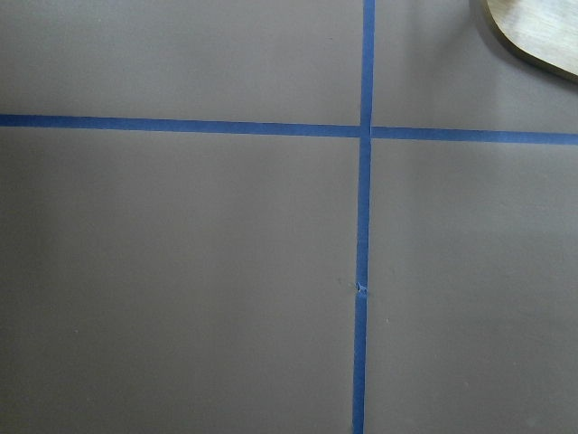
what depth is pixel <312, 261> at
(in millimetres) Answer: 352 mm.
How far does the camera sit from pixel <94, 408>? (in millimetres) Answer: 344 mm.
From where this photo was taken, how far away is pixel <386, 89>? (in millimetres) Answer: 355 mm.
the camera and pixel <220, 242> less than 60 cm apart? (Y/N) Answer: Y.
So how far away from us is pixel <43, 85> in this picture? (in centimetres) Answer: 34.6 cm.
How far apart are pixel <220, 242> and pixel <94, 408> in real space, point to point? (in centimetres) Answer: 17.0 cm.
